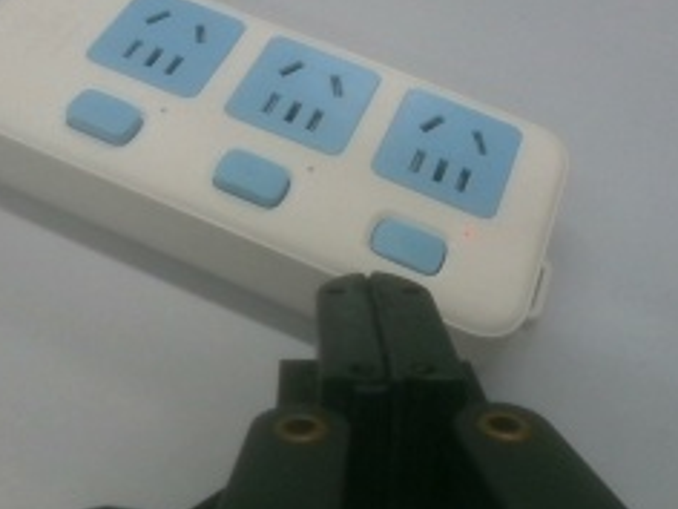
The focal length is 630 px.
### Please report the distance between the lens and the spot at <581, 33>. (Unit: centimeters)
Estimated at 24.5 cm.

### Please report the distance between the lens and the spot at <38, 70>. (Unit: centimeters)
Estimated at 16.3 cm.

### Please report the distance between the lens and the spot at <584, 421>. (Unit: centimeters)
Estimated at 16.6 cm.

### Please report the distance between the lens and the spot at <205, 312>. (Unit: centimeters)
Estimated at 16.7 cm.

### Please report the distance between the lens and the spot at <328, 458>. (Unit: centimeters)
Estimated at 6.6 cm.

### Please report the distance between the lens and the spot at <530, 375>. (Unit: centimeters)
Estimated at 17.1 cm.

